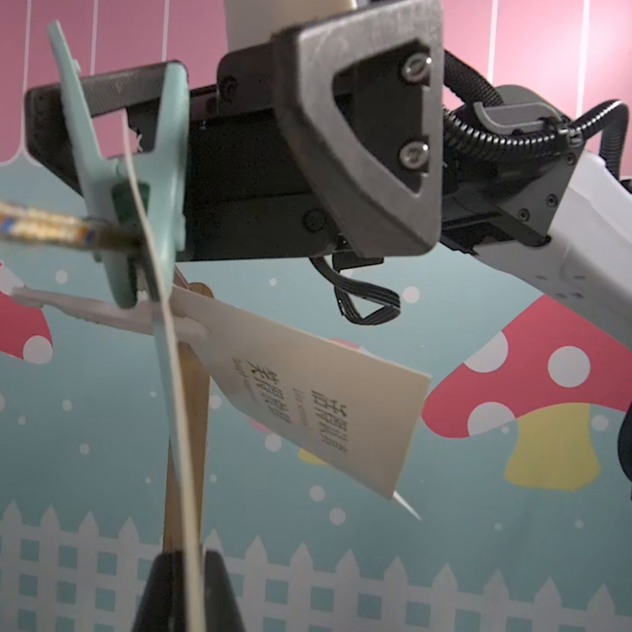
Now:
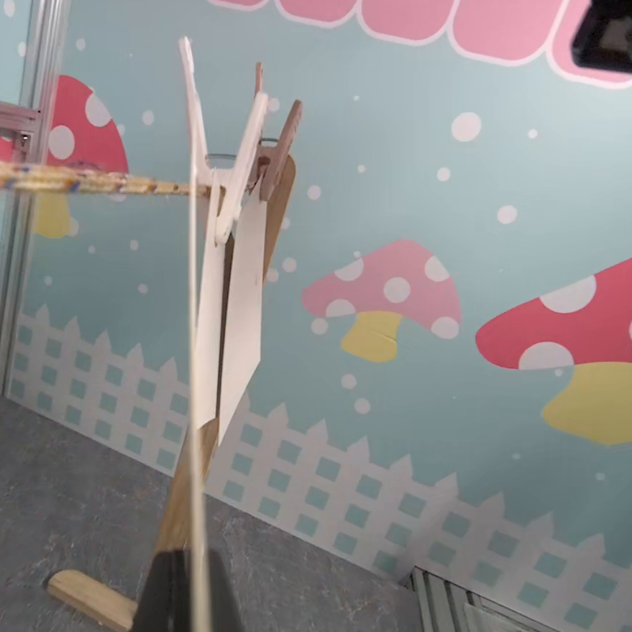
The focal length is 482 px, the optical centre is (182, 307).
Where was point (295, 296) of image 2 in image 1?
[242, 418]
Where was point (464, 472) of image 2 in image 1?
[457, 559]
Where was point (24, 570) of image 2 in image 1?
out of view
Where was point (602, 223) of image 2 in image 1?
[491, 285]
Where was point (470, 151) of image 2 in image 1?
hidden
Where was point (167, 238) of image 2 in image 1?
[100, 390]
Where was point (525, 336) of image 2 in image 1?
[464, 403]
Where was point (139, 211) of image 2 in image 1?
[69, 366]
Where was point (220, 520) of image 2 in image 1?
out of view
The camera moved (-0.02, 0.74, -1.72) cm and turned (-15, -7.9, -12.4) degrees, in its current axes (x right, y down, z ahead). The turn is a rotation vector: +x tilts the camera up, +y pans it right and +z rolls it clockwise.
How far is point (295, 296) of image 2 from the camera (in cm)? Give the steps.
Same point in image 1: (242, 418)
Lens distortion: small, but non-square pixels can throw off triangulation
Depth ≈ 68.1 cm
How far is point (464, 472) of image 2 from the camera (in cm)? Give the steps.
Same point in image 1: (457, 559)
Lens distortion: small, but non-square pixels can throw off triangulation
Depth ≈ 65.7 cm
